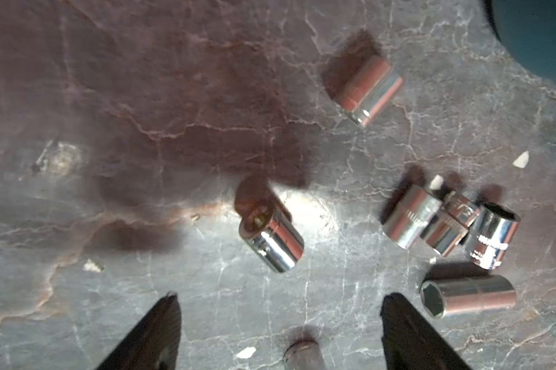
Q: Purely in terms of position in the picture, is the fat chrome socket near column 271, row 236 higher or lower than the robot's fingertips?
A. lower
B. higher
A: B. higher
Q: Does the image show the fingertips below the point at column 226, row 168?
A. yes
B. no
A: A. yes
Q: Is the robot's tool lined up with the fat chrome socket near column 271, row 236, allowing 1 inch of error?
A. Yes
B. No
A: A. Yes
